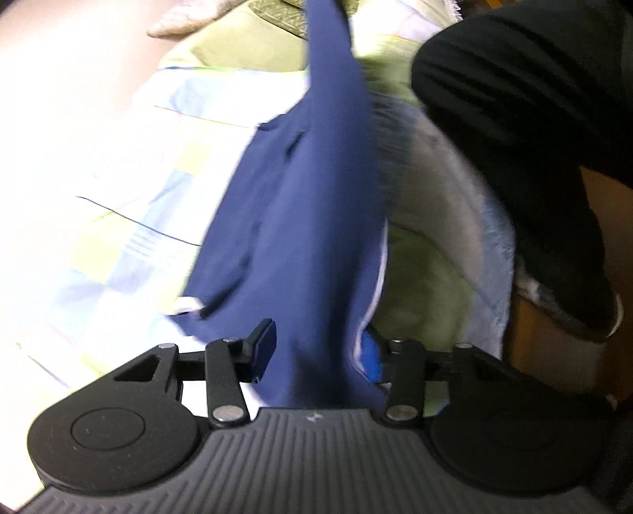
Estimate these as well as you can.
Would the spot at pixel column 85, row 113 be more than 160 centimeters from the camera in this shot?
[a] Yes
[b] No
[b] No
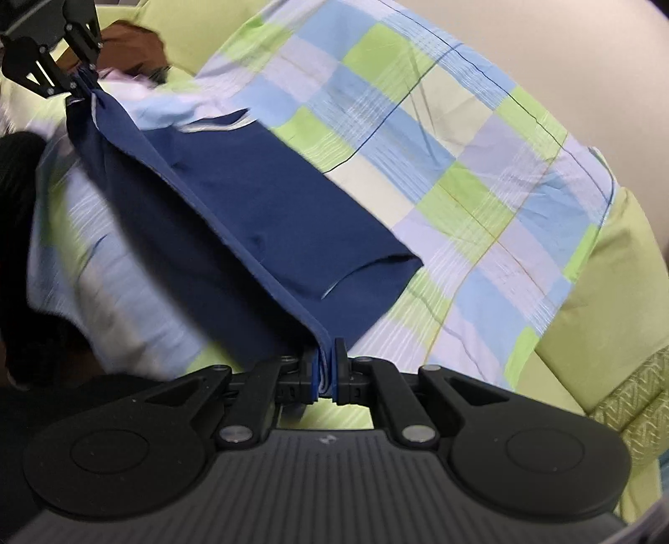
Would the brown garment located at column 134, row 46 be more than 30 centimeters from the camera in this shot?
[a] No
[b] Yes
[b] Yes
